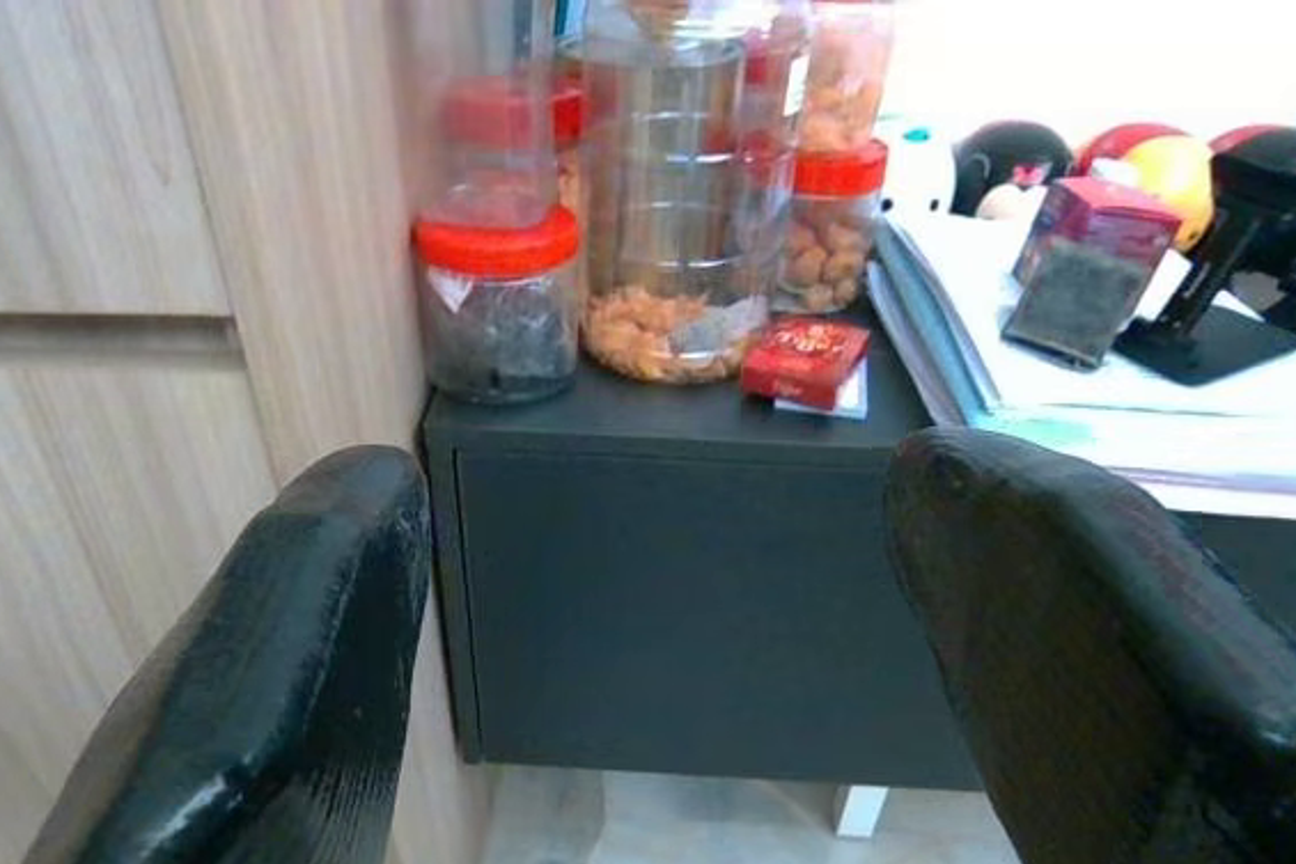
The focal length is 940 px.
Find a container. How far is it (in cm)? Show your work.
Pixel: (498, 285)
Edge pixels: (496, 229), (508, 401)
Span in the image = √((508 − 496)² + (401 − 229)²) = 172 px
Physical span ≈ 10.4 cm
Distance from the camera = focal length × physical span ÷ span in the image = 940 × 10.4 ÷ 172 = 56.8 cm
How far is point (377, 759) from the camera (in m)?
0.075
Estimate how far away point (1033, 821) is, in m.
0.076
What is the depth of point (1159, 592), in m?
0.062
